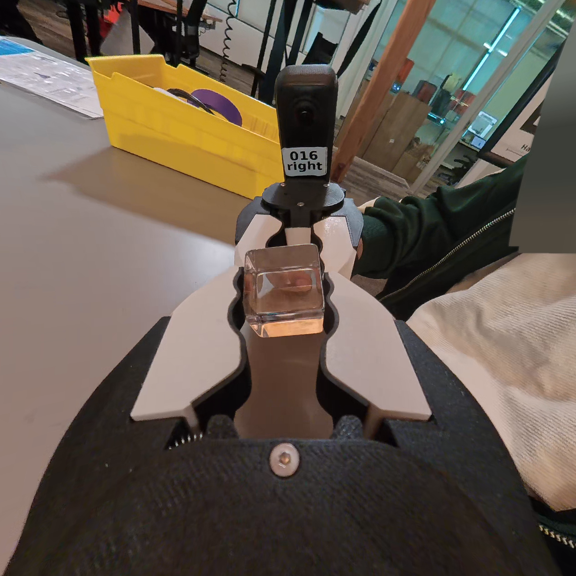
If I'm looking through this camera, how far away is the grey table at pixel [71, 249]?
24.4 cm
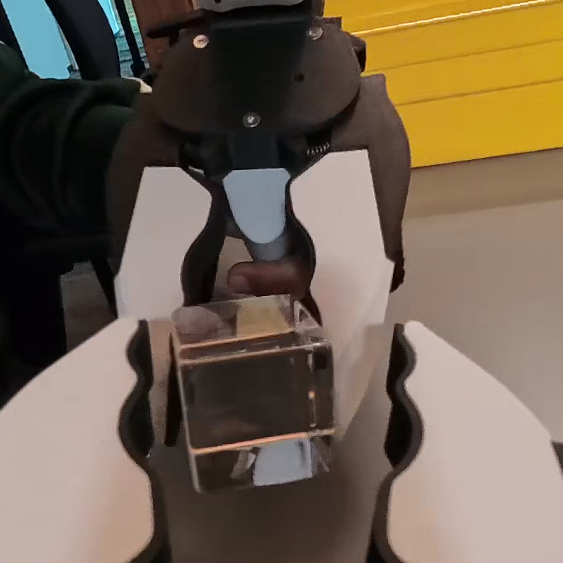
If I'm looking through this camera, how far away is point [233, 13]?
21.8 cm
